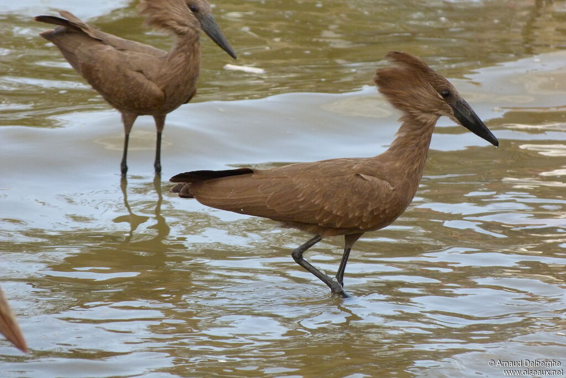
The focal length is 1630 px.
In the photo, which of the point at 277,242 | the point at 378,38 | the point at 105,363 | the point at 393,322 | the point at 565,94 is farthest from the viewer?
the point at 378,38

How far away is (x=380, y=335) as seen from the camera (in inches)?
415

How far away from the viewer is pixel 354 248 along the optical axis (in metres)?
13.8

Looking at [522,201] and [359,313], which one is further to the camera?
[522,201]

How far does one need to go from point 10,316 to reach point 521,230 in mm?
8543

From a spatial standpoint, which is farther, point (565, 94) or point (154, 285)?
point (565, 94)

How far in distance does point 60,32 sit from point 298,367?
28.7 feet

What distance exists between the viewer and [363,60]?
25.6 meters

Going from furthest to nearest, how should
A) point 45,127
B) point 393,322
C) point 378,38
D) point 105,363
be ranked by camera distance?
point 378,38 > point 45,127 > point 393,322 > point 105,363

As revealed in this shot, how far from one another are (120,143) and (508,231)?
5.73 meters

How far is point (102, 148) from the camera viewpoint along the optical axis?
18250 mm

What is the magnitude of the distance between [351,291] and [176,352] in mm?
2553

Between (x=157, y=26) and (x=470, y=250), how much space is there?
526 centimetres

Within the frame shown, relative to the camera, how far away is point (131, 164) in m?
18.1

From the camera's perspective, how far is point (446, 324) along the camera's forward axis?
35.4 feet

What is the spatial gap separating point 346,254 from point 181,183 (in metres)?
1.33

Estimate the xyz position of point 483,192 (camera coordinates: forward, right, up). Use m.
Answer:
(16.42, 2.02, -0.03)

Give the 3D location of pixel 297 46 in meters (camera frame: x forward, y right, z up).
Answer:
(26.61, 0.24, 2.33)

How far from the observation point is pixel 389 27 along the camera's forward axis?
2877 cm

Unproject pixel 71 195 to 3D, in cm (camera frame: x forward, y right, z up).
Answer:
(1583, -205, -6)

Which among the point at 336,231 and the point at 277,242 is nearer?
the point at 336,231

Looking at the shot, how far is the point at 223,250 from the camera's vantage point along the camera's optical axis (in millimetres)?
13414

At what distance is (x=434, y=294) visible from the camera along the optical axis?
38.5 feet
